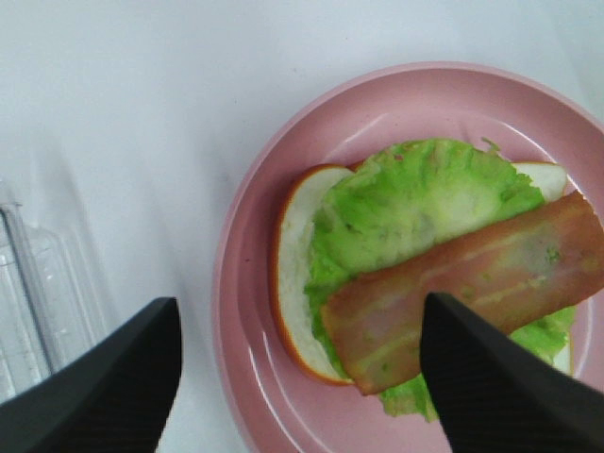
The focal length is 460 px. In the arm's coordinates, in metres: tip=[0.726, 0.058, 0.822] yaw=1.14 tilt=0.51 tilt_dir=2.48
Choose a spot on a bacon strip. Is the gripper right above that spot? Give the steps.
Bacon strip: pixel (531, 264)
Spot straight below the gripper: (273, 305)
Offset right in the image ≈ 0.105 m
Offset up in the image ≈ 0.018 m
Image right, in the arm's axes = (cos(yaw), sin(yaw)) = (cos(1.14), sin(1.14)) = (0.418, 0.909)
Image up, in the arm's axes = (-sin(yaw), cos(yaw)) = (-0.909, 0.418)
Move = offset right · image right + offset up · image up = 0.105 · (0.418, 0.909) + 0.018 · (-0.909, 0.418) = (0.028, 0.103) m
Goal = tip + move = (0.726, 0.058) + (0.028, 0.103) = (0.754, 0.161) m
Length of the move = √(0.028² + 0.103²) = 0.107 m
Lined up (within 0.02 m)? 0.107 ≥ 0.02, so no
